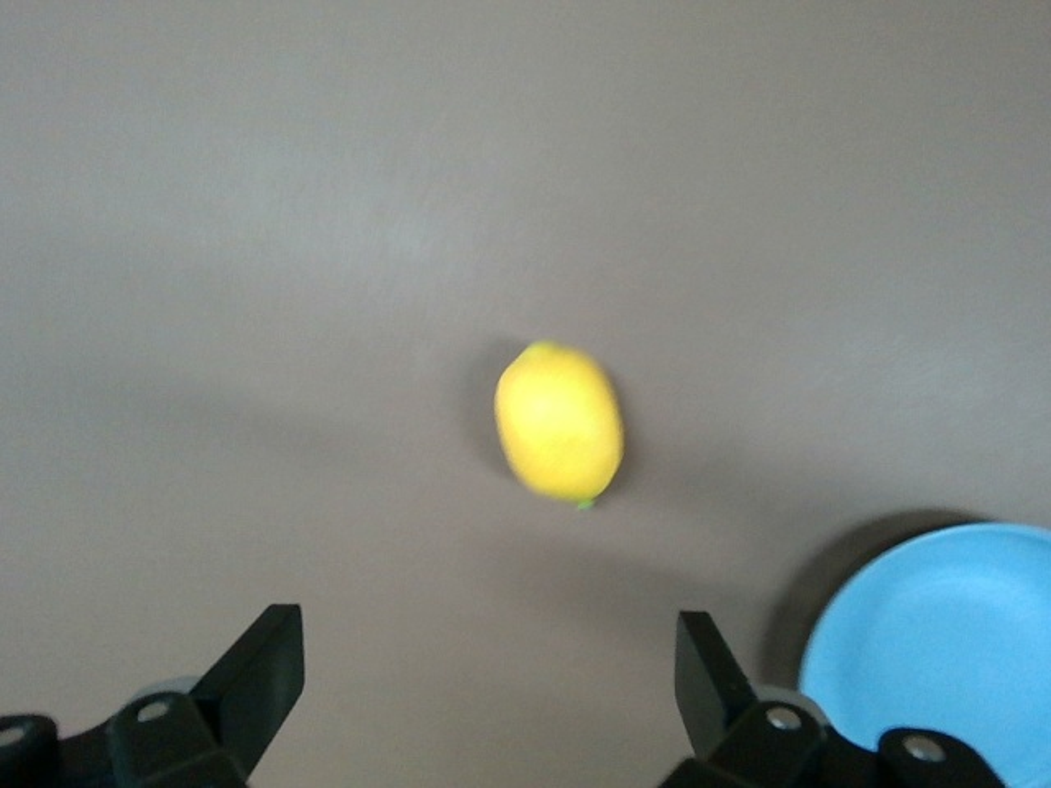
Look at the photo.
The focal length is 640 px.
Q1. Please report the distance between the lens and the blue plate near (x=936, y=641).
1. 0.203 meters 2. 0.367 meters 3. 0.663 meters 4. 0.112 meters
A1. 2

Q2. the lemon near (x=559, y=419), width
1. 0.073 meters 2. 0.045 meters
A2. 1

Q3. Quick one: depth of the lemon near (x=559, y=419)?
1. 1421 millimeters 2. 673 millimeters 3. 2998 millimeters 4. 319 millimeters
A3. 4

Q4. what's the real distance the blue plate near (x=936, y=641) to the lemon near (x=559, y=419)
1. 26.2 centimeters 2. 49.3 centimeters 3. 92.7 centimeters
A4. 1

